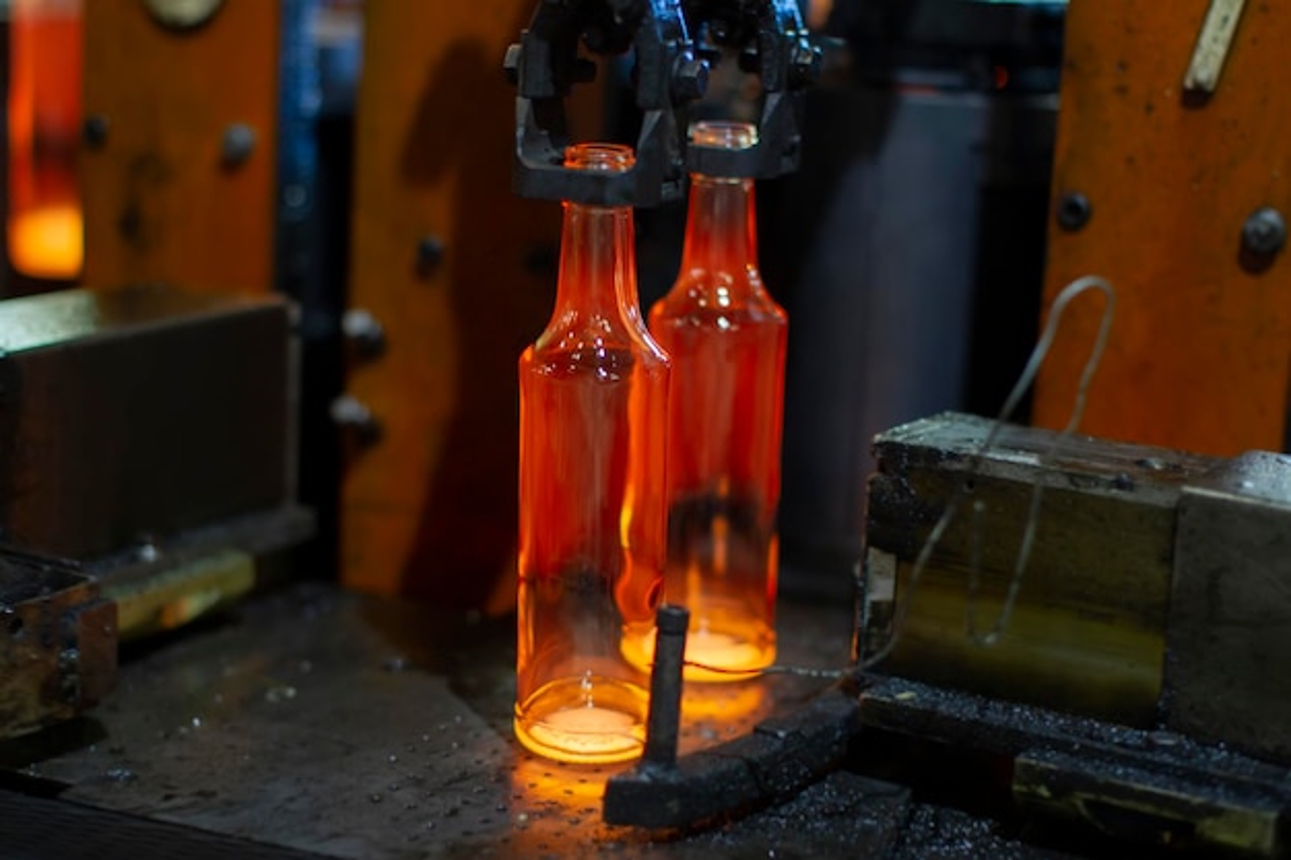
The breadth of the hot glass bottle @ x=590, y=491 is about 0.06 metres.
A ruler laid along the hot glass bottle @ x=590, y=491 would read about 0.27 metres.
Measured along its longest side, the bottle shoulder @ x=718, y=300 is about 0.06 metres.
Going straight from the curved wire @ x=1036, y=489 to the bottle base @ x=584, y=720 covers 0.23 metres.
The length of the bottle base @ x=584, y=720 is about 0.06 metres.
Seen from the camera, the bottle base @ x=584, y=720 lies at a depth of 1.22 metres.
